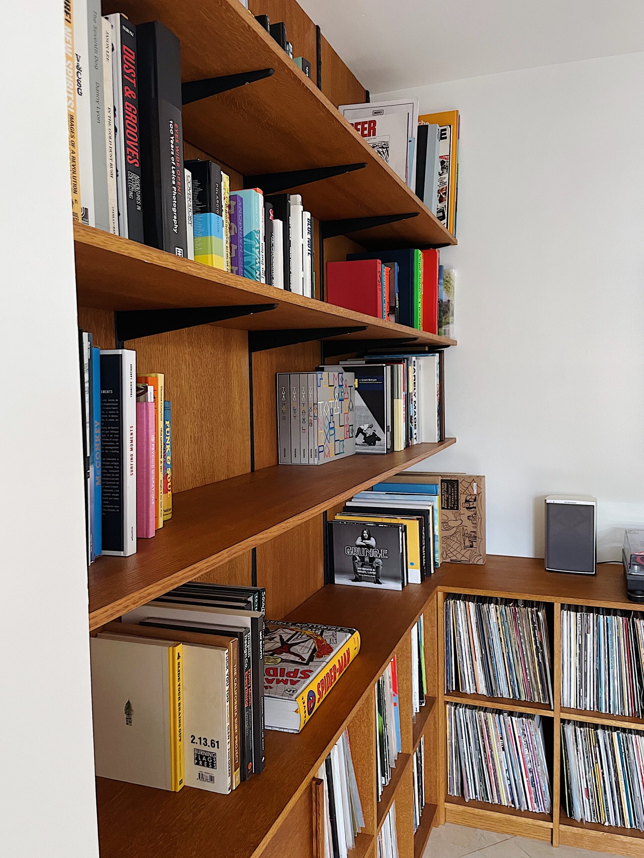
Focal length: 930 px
distance from camera to the book with yellow cover seen at (137, 710): 1.46 metres
the spot at (116, 471) camera distance: 1.24 metres
the hardcover book seen at (161, 137) z distance from camera: 1.22 metres
camera range to the orange book seen at (159, 424): 1.37 metres
the spot at (107, 398) vs the spot at (214, 465) closest: the spot at (107, 398)
the spot at (43, 340) camera distance: 0.91 metres
